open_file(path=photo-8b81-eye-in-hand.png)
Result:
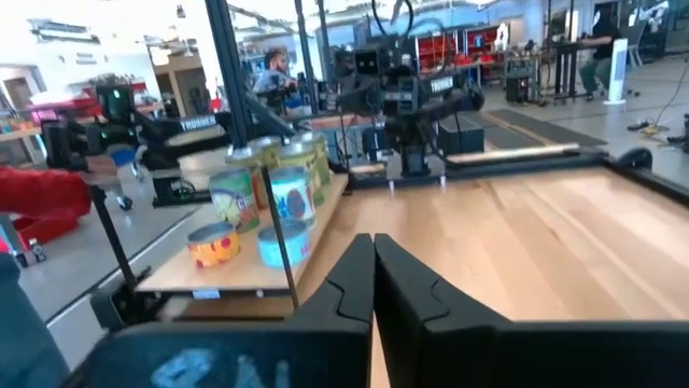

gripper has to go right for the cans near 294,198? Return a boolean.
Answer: false
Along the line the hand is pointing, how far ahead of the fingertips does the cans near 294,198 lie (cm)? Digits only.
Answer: 34.0
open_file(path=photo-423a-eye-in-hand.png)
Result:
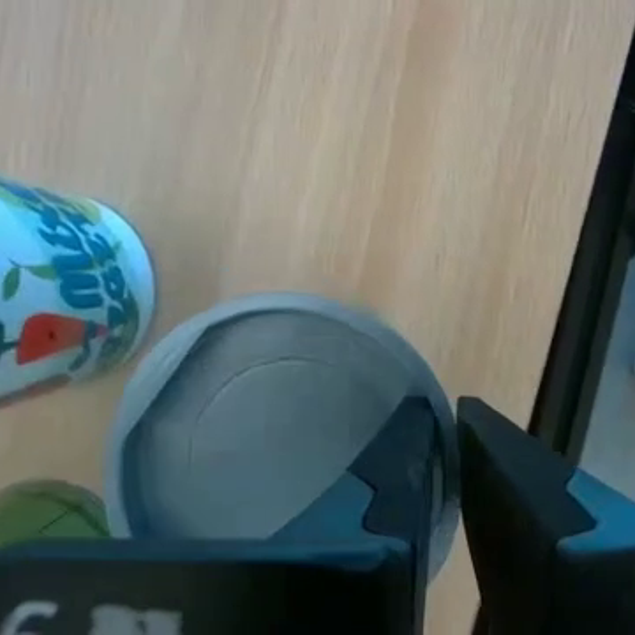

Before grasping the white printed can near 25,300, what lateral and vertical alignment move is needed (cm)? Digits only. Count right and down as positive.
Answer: [-8.8, -1.8]
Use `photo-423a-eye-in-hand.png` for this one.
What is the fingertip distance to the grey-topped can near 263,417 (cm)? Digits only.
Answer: 3.5
